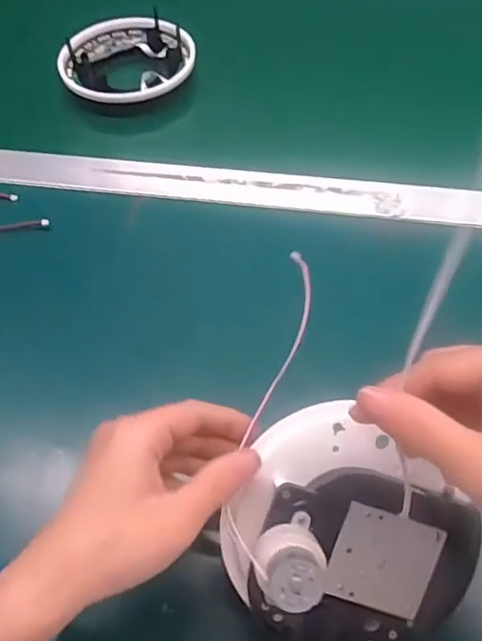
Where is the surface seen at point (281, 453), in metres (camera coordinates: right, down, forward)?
(0.020, 0.066, 0.281)

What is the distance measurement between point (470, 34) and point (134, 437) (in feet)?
3.502

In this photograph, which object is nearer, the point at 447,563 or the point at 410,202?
the point at 447,563

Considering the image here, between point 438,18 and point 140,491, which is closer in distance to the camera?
point 140,491

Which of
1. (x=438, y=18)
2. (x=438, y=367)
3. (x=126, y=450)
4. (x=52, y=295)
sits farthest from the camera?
(x=438, y=18)

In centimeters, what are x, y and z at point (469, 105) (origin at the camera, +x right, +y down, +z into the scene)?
(42.7, -40.3, 108.8)

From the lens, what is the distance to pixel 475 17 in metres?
1.015

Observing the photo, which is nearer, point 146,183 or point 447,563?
point 447,563

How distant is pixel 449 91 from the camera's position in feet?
3.584

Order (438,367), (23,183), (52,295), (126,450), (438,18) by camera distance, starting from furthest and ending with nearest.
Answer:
(438,18) > (23,183) > (52,295) > (126,450) > (438,367)

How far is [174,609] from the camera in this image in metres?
0.311

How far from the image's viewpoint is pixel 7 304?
0.428m

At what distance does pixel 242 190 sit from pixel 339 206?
8.2cm

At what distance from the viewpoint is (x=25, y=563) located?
0.762 ft

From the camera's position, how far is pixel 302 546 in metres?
0.252

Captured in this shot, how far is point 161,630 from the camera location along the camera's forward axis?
0.303 metres

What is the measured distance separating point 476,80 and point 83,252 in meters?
0.913

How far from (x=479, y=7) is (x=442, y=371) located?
3.336 feet

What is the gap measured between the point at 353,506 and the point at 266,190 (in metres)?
0.298

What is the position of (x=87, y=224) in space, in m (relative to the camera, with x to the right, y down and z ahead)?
(-0.124, -0.077, 0.457)

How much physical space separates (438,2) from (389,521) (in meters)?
1.056

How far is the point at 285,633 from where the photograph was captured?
27.3cm

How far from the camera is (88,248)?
0.449 m
